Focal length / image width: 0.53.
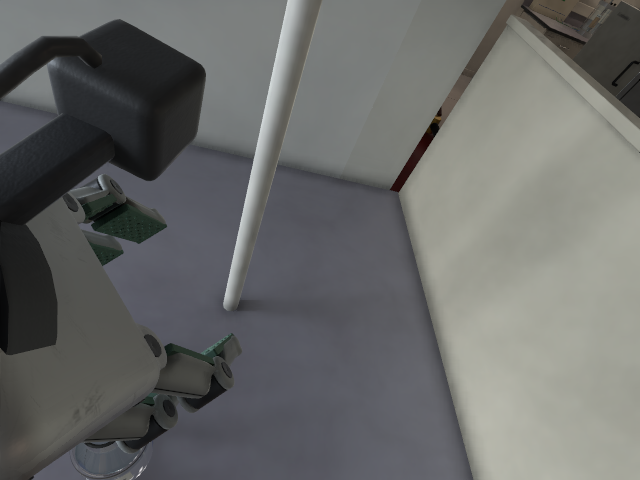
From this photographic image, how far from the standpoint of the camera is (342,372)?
55.9 centimetres

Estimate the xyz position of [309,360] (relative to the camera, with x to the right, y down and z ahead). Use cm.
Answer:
(-1.7, 19.1, 55.5)

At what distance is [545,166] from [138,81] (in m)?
0.555

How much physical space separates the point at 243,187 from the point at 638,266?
646mm

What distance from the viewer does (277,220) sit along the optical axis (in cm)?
72.4

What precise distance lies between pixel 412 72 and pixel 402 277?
40.9 cm

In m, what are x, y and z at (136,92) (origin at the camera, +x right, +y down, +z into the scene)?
(-0.037, -0.029, 0.070)

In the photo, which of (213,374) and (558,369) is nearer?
(213,374)

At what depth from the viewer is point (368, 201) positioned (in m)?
0.858

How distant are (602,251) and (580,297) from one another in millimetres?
58

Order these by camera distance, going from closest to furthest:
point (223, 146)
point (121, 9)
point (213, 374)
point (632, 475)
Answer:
1. point (213, 374)
2. point (632, 475)
3. point (121, 9)
4. point (223, 146)

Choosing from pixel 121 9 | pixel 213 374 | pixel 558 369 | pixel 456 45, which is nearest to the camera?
pixel 213 374

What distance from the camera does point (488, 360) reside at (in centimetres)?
53.1

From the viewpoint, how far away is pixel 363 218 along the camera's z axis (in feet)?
2.663

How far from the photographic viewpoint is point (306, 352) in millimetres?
562

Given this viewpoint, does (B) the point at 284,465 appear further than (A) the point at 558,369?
Yes

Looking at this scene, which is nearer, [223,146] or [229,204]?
[229,204]

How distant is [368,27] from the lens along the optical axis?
2.042 ft

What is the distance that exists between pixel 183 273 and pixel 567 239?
0.560 m

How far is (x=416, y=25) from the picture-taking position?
24.52 inches

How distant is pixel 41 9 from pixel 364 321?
763 mm

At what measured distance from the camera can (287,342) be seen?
0.562 metres

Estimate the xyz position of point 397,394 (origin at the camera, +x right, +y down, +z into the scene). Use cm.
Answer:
(12.5, 24.9, 56.4)
